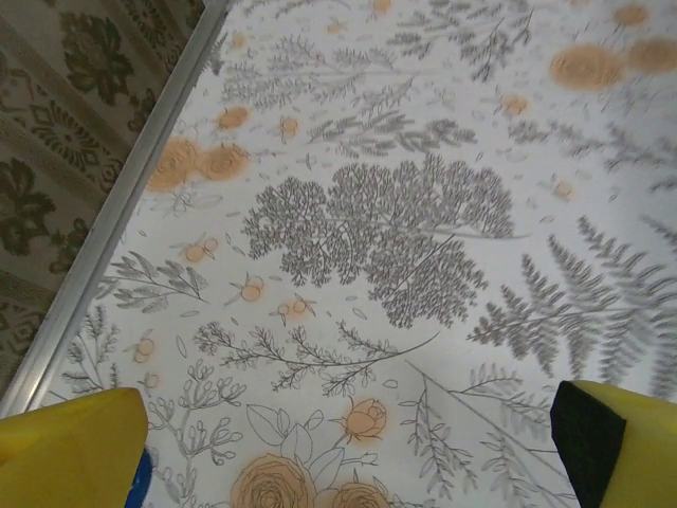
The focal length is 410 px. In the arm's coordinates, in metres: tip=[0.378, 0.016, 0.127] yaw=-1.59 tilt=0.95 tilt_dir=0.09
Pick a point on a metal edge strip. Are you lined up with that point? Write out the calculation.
Metal edge strip: pixel (29, 385)
Spot straight below the gripper: (386, 439)
Gap right in the image ≈ -0.252 m
Gap up in the image ≈ 0.041 m
Image right, in the arm's axes = (cos(yaw), sin(yaw)) = (cos(-1.59), sin(-1.59)) = (-0.019, -1.000)
Image up, in the arm's axes = (-sin(yaw), cos(yaw)) = (1.000, -0.019)
Move = gap right * image right + gap up * image up = -0.252 * (-0.019, -1.000) + 0.041 * (1.000, -0.019) = (0.046, 0.251) m
New position = tip + move = (0.378, 0.016) + (0.046, 0.251) = (0.424, 0.267) m
Distance to move = sqrt(0.046^2 + 0.251^2) = 0.255 m
Lined up (within 0.02 m)? 0.255 >= 0.02, so no
